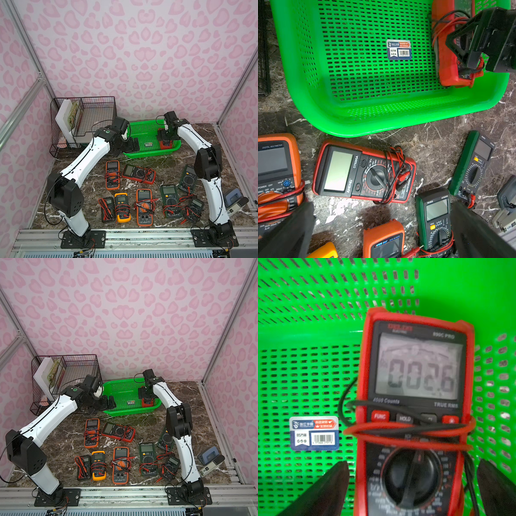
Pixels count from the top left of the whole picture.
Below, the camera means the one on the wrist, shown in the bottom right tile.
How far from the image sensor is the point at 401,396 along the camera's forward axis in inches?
3.55

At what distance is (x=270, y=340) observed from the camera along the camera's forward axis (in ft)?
0.600

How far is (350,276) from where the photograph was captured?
0.354 feet

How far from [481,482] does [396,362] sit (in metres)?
0.090

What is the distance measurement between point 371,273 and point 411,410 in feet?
0.301

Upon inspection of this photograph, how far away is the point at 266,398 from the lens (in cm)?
18.5

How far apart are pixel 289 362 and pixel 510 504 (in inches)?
8.44

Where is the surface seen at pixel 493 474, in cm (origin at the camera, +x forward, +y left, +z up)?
(7.0, -5.9, -4.5)

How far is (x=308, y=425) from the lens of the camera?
0.570ft

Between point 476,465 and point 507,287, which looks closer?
point 507,287

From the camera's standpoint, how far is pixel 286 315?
15.4 centimetres

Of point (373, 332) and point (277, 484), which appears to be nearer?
point (373, 332)

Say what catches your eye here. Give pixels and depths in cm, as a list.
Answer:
- multimeter (415, 369): 8.9 cm
- barcode label (314, 435): 17.2 cm

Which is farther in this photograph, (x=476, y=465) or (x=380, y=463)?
(x=476, y=465)

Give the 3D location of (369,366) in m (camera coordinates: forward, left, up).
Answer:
(0.095, 0.010, 0.012)

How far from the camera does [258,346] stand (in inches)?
7.39

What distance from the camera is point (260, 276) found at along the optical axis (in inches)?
4.56

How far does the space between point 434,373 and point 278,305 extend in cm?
14.3
